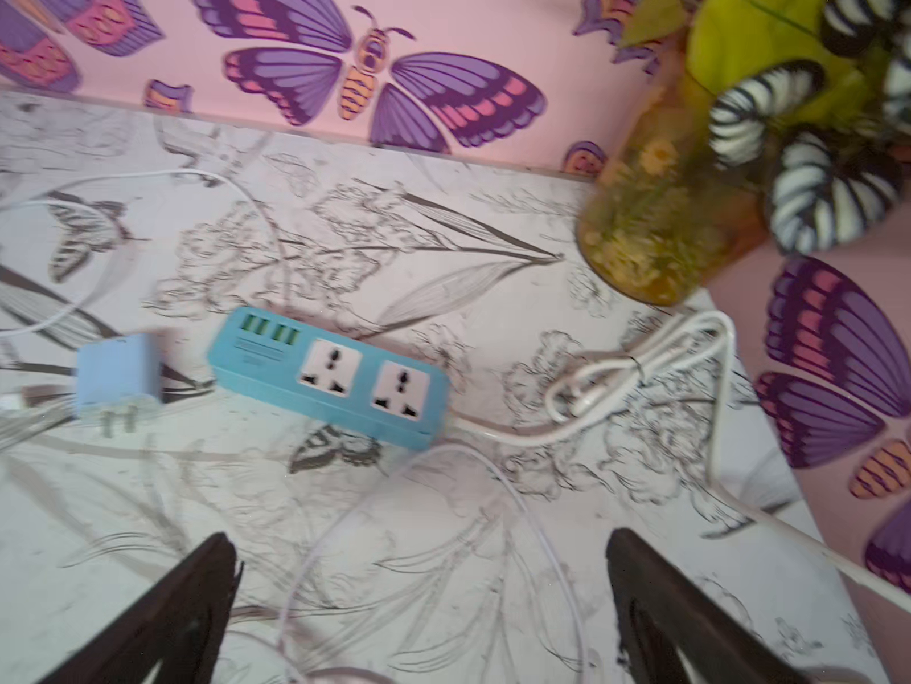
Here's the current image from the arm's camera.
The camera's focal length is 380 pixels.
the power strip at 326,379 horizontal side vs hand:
left
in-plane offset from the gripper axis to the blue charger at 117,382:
left by 18.8 cm; down by 4.1 cm
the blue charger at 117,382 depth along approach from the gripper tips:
13.5 cm
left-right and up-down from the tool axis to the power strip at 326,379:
left by 6.4 cm; down by 5.0 cm
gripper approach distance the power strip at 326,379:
15.3 cm
